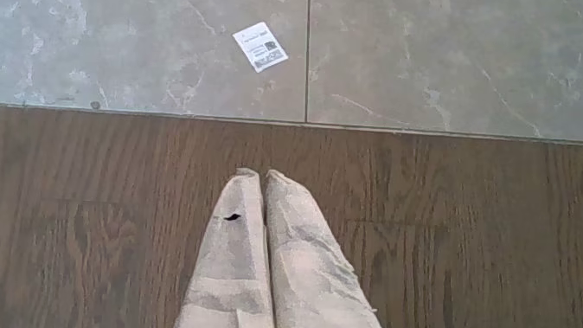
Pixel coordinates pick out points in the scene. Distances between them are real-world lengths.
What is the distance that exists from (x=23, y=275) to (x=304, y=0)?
21.91 inches

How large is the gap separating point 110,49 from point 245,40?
194 millimetres

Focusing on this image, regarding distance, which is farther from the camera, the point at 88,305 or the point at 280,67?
the point at 280,67

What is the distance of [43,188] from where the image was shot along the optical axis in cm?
69.4

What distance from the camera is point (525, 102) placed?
83.4 cm

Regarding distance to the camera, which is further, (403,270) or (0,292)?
(403,270)

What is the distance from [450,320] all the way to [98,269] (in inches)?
16.98

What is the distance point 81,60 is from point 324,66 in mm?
344

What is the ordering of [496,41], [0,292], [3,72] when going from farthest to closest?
[496,41], [3,72], [0,292]

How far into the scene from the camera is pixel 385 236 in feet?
2.392

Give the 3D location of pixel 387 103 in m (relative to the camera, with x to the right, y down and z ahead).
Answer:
(0.127, -0.080, 0.811)

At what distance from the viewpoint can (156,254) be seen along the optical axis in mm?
679

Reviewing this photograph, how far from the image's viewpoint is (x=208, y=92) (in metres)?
0.786

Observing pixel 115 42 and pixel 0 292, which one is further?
pixel 115 42

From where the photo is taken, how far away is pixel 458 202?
761mm

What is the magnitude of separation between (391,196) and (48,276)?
0.447 m

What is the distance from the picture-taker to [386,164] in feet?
2.530

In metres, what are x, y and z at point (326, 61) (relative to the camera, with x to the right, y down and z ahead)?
(0.045, -0.141, 0.828)

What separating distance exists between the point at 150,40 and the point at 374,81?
32.4 cm

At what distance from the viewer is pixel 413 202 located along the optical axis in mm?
753

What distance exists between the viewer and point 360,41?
848mm

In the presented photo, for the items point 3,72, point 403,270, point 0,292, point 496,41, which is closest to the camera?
point 0,292

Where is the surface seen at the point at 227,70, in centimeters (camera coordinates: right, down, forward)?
(-9.2, -13.0, 80.5)
